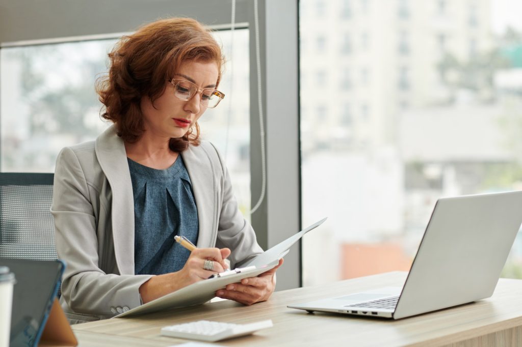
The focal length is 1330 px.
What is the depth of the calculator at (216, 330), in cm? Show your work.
Opposite edges: (161, 328), (268, 328)
True size ≈ 18.8 cm
Apparent size = 268 - 161 = 107 px
Distance from the camera = focal length · true size / apparent size = 1330 · 18.8 / 107 = 233.7 cm
